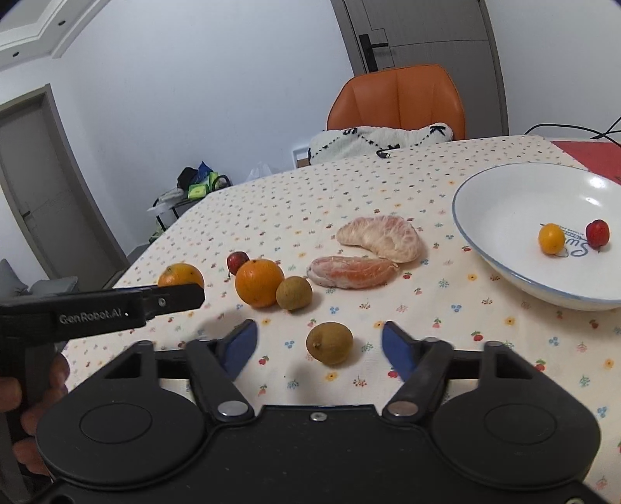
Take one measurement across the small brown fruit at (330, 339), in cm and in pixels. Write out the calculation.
True size ~ 2.6 cm
Edges: (320, 361), (339, 323)
Size in pixels = sqrt((339 - 320)**2 + (361 - 323)**2) = 42 px
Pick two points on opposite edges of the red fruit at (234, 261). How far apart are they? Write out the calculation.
True size ~ 2.4 cm
Edges: (228, 269), (244, 252)
Size in pixels = sqrt((244 - 228)**2 + (269 - 252)**2) = 23 px
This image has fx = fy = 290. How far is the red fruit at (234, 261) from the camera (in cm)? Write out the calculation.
Distance = focal length * true size / size in pixels = 290 * 2.4 / 23 = 30.3 cm
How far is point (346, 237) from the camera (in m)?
0.278
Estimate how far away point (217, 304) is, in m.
0.263
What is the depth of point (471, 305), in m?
0.177
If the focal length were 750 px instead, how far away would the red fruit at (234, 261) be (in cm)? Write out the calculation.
Distance = focal length * true size / size in pixels = 750 * 2.4 / 23 = 78.3 cm
